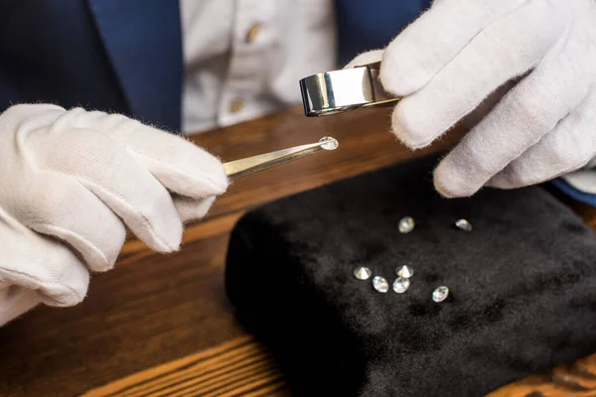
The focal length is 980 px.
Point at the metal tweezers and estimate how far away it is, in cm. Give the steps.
Pixel: (276, 158)
Edges: (225, 172), (338, 142)
Span in the image = √((338 − 225)² + (172 − 142)²) = 117 px
Physical span ≈ 4.8 cm
Distance = focal length × physical span / span in the image = 980 × 4.8 / 117 = 40.2 cm
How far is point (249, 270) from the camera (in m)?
0.462
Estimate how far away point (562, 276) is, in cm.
43.5
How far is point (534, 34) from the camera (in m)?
0.413
